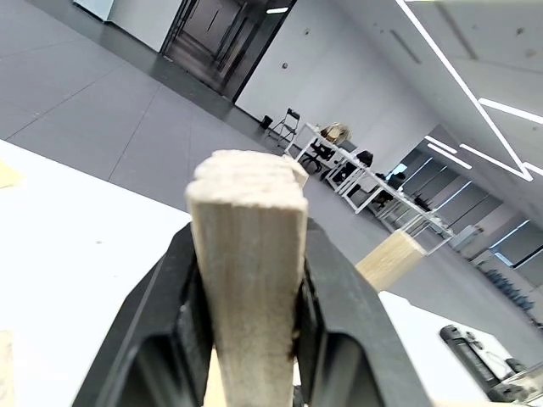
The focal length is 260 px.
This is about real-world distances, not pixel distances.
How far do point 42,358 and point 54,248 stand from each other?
0.384ft

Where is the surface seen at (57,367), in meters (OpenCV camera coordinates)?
(-0.171, 0.126, 0.206)

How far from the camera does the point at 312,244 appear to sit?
0.231ft

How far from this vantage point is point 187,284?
6.1 centimetres

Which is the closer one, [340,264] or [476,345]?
[340,264]

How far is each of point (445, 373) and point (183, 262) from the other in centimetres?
74.4

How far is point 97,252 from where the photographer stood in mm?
303

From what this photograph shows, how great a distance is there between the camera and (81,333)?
23.5 cm

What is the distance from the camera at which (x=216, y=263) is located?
0.199 feet

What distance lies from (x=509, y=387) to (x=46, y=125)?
2079 millimetres

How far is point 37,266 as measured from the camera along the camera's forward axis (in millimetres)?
254

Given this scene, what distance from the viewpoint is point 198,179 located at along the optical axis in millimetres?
61

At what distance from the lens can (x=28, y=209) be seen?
29.2 centimetres

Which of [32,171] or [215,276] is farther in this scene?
[32,171]

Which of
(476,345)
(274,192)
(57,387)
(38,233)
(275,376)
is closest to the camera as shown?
(274,192)

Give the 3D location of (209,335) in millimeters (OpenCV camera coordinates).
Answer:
(-16, 34, 72)

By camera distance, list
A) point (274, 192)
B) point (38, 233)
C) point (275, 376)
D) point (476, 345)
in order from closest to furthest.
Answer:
point (274, 192), point (275, 376), point (38, 233), point (476, 345)

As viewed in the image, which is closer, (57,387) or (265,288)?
(265,288)

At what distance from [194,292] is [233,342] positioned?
0.02 m

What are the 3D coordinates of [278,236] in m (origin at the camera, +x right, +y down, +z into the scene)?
(0.002, 0.005, 0.058)

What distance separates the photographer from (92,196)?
1.182 feet

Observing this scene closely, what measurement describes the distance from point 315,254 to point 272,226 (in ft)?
0.06

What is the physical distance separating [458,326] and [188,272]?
37.62 inches
